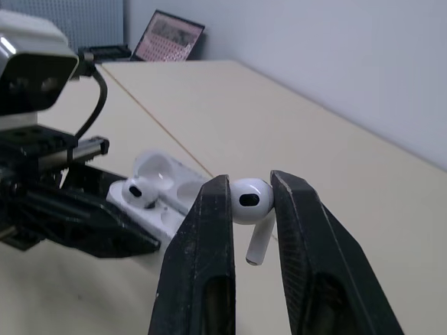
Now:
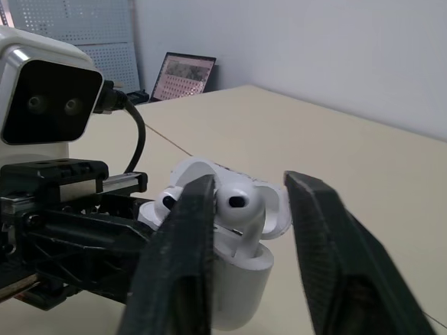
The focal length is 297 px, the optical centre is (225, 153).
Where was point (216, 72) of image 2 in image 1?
[203, 40]
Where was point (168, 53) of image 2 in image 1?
[156, 11]
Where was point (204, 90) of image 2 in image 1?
[188, 58]
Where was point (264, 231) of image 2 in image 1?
moved
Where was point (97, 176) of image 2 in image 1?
moved
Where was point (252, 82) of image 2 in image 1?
[238, 59]
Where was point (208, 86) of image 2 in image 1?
[193, 53]
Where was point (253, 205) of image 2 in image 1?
moved
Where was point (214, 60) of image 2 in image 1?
[203, 27]
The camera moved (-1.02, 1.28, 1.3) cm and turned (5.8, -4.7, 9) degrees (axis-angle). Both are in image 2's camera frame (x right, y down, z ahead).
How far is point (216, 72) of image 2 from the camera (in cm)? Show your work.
Same point in image 1: (203, 40)
Lens distortion: small
Without the rotation = (203, 40) rotated by (-5.8, 4.7, -9) degrees = (213, 76)
Parallax in y = 76 - 72 = 4 px, too small to triangulate
Depth: about 97.7 cm
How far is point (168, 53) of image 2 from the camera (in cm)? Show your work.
Same point in image 1: (156, 11)
Lens distortion: small
Without the rotation = (156, 11) rotated by (-5.8, 4.7, -9) degrees = (166, 58)
Parallax in y = 58 - 53 = 5 px, too small to triangulate
Depth: about 108.2 cm
